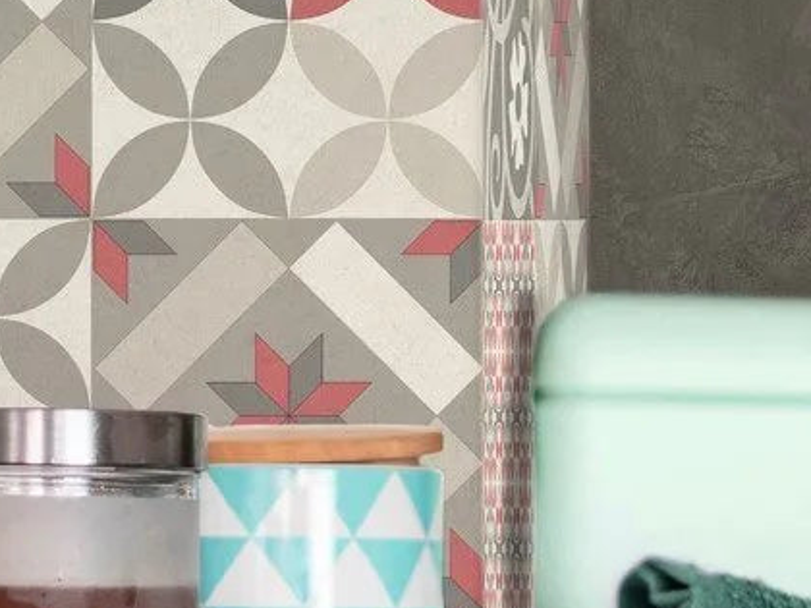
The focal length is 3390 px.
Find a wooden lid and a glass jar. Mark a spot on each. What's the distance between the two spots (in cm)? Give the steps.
Wooden lid: at (325, 444), depth ≈ 143.7 cm
Glass jar: at (39, 554), depth ≈ 132.4 cm
Gap in the image plane ≈ 12.5 cm
Depth gap = 143.7 − 132.4 = 11.3 cm
Total distance = √(gap in the image plane² + depth gap²) = √(12.5² + 11.3²) = 16.9 cm
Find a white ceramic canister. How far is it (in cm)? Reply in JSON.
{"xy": [319, 564], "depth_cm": 142.3}
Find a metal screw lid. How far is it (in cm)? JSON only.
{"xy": [35, 437], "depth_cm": 132.8}
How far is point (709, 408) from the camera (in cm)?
170.3
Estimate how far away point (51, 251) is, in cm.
169.1
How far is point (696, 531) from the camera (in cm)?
169.8
